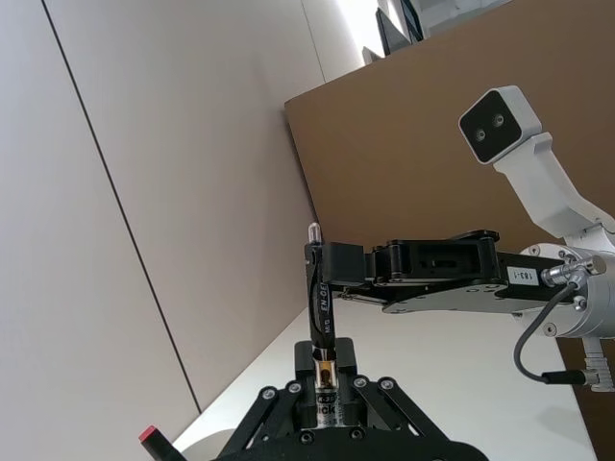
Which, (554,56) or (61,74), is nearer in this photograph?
(61,74)

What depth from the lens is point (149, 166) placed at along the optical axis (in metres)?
0.606

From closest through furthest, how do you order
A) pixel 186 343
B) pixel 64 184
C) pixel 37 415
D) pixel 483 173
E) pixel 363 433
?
pixel 363 433 → pixel 37 415 → pixel 64 184 → pixel 186 343 → pixel 483 173

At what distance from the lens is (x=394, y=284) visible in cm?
18.2

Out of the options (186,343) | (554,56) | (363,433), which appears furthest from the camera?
(554,56)

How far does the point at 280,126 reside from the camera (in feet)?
3.249

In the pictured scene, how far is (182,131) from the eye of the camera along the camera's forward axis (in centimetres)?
68.0

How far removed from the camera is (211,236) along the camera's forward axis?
696 mm

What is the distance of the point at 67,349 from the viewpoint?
44.4cm

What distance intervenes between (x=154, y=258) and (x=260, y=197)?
0.324 meters

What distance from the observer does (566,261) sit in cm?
22.3

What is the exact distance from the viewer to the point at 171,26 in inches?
27.75

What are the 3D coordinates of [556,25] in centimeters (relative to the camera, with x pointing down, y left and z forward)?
(-35.1, -43.6, 66.0)

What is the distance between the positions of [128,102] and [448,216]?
26.14 inches

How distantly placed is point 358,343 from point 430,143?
446 millimetres

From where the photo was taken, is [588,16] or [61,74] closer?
[61,74]

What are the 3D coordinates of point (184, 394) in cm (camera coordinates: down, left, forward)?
(25.7, 19.0, 57.1)

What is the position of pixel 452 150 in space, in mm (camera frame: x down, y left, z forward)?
(-158, -303, 798)

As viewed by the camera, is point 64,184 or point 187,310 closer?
point 64,184

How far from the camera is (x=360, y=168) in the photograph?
35.78 inches

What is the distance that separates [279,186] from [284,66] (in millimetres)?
388

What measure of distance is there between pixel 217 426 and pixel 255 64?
0.796 metres

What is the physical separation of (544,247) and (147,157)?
0.563m
